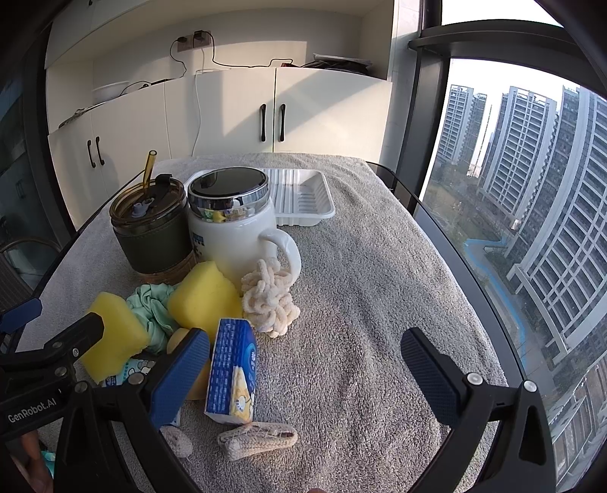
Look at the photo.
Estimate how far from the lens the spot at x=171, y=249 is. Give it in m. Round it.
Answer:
0.19
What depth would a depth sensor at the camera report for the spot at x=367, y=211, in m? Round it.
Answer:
0.38
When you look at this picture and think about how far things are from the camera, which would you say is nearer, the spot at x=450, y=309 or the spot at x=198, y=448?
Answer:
spot at x=198, y=448
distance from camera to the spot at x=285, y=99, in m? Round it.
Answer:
0.58
